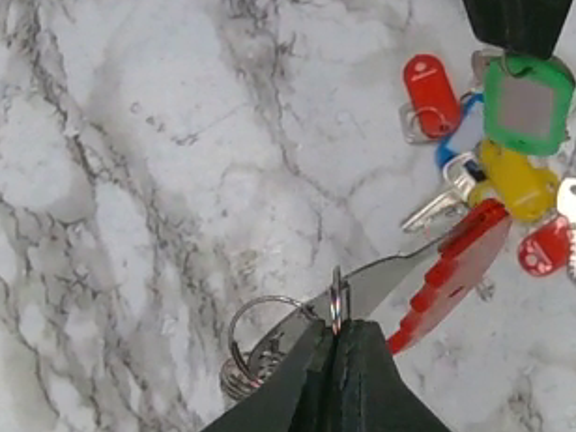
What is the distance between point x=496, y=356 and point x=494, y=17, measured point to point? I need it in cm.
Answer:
About 23 centimetres.
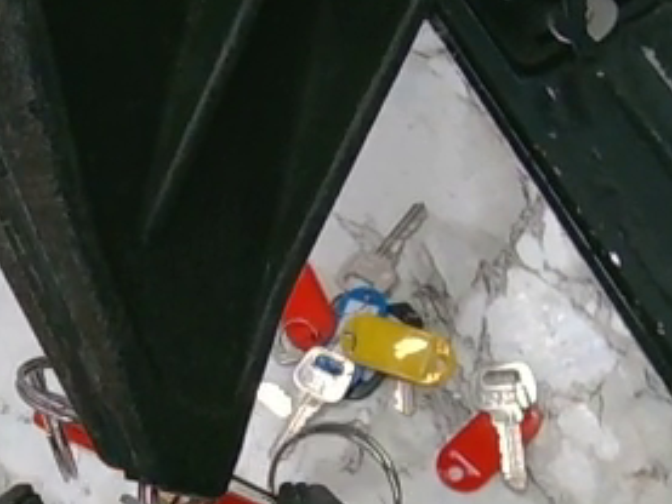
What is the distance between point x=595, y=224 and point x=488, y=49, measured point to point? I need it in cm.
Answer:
About 10 centimetres.
